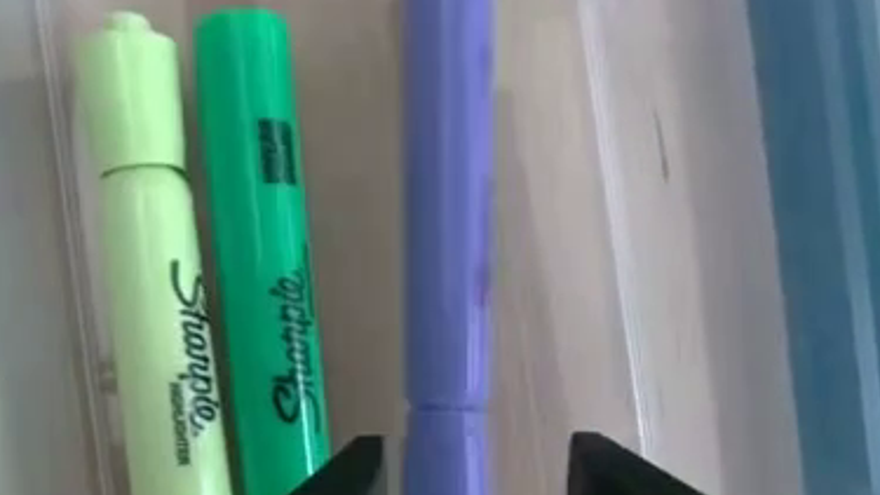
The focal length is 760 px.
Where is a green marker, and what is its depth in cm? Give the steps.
Position in the image: (268, 285)
Opposite edges: (217, 268), (308, 259)
Apparent size = √((308 − 217)² + (268 − 259)²) = 91 px
True size ≈ 1.6 cm
Distance from the camera = focal length × true size ÷ apparent size = 760 × 1.6 ÷ 91 = 13.4 cm
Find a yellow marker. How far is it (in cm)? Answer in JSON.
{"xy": [151, 313], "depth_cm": 13.2}
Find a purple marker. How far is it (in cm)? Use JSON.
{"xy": [447, 240], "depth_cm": 11.2}
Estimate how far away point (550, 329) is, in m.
0.172
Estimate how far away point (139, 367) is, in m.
0.132
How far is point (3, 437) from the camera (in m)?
0.141
